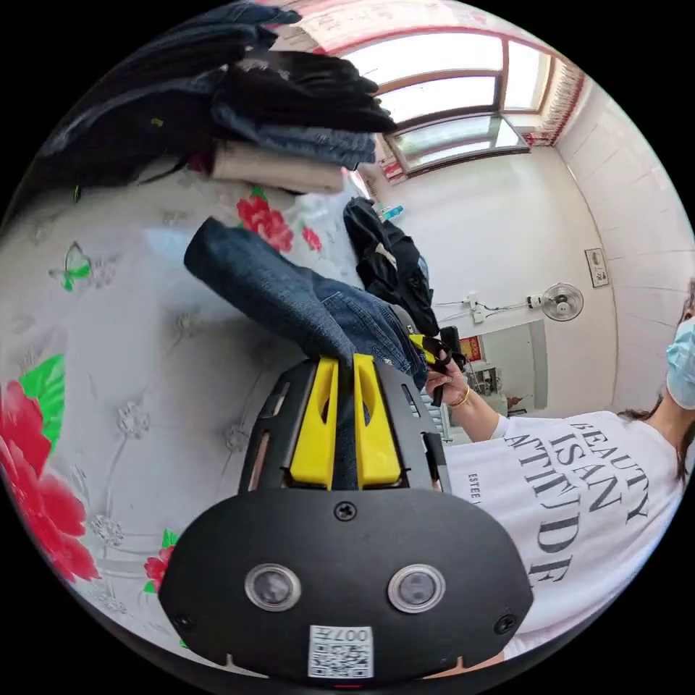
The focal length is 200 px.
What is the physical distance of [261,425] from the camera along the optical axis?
0.248ft

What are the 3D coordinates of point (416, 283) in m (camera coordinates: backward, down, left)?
(-1.251, -0.457, -0.441)

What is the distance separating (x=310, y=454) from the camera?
6.7 centimetres

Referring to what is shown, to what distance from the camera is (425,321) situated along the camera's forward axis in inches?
51.64

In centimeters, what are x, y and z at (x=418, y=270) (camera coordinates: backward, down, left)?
(-125.1, -55.1, -45.8)

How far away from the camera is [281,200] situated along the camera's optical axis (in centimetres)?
43.9

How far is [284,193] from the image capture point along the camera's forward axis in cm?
45.3

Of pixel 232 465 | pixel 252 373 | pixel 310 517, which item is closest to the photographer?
pixel 310 517

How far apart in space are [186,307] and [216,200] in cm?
22.8

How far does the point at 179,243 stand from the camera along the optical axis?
0.642 feet

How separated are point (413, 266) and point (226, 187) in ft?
3.836

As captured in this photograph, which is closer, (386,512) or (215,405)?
(386,512)

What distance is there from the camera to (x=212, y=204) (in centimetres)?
25.0

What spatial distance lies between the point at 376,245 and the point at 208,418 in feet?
2.839

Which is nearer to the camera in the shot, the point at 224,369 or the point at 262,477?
the point at 262,477

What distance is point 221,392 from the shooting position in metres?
0.228

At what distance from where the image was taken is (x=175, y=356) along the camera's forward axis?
7.21 inches

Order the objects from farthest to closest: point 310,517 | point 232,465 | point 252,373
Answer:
1. point 252,373
2. point 232,465
3. point 310,517

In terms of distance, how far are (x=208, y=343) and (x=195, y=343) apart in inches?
0.69

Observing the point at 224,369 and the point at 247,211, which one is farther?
the point at 247,211

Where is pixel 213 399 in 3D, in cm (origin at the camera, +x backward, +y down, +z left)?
(-21.8, 5.7, 16.8)

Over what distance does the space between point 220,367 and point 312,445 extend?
0.742ft

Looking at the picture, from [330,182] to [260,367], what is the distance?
0.436m
